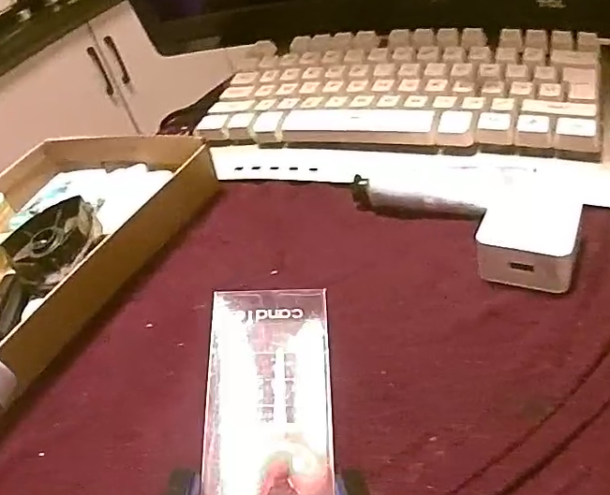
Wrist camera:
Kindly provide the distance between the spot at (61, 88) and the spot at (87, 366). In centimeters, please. 102.7 centimetres.
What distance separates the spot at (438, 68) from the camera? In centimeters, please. 37.7 centimetres.
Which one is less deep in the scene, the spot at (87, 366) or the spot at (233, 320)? The spot at (233, 320).
